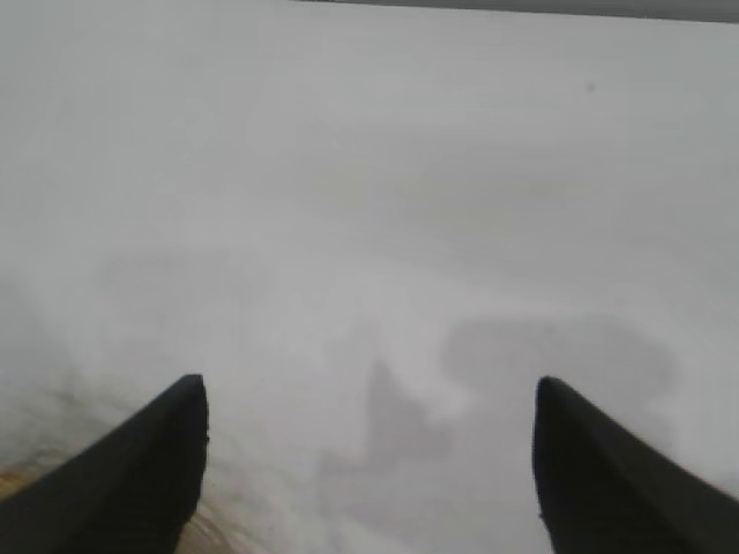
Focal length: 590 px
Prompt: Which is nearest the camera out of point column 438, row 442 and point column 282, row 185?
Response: point column 438, row 442

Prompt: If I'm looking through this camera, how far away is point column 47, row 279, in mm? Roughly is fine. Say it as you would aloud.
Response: three hundred sixty-eight millimetres

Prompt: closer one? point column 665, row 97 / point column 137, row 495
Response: point column 137, row 495

